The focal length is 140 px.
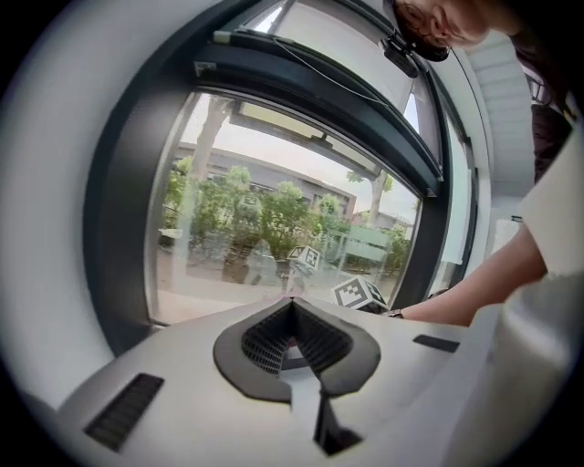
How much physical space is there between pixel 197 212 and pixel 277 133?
0.870 feet

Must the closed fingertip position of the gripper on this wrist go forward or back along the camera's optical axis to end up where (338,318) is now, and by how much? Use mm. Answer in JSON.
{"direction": "back", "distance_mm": 40}

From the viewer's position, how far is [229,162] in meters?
0.276

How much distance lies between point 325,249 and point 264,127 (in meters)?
0.362

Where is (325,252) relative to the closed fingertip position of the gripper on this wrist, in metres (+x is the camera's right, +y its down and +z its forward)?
(0.092, 0.008, 0.293)

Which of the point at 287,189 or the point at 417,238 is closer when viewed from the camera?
the point at 287,189

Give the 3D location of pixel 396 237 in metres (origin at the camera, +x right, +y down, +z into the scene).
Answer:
(0.430, 0.025, 0.487)

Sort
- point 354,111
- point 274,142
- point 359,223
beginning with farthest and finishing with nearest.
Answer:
point 359,223, point 274,142, point 354,111

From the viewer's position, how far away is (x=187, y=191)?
0.264 meters

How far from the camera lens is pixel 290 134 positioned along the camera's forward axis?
0.294 m

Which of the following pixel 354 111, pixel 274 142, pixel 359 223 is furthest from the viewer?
pixel 359 223

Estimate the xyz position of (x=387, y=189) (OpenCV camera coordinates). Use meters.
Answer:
(0.337, -0.150, 0.418)

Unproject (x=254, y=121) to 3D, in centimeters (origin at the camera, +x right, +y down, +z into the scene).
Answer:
(-8.7, -25.4, 26.3)

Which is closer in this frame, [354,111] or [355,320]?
[355,320]

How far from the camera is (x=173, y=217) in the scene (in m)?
0.267

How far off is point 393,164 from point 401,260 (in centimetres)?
43.5

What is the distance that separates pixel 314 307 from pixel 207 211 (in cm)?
30.6

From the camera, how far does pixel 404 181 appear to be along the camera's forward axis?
40.6 cm

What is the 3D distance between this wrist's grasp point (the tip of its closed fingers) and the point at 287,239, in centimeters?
25.2

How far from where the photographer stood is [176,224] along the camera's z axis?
0.896ft

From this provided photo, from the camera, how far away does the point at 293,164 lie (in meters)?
0.318

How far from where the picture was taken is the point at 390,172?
0.386m

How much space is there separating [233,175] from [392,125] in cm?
41.6

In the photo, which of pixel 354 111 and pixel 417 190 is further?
pixel 417 190

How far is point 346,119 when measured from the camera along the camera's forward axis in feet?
0.779

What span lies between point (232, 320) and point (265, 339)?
0.023 meters

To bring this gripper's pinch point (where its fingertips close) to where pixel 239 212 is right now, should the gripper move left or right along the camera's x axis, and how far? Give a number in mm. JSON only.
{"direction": "left", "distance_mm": 130}
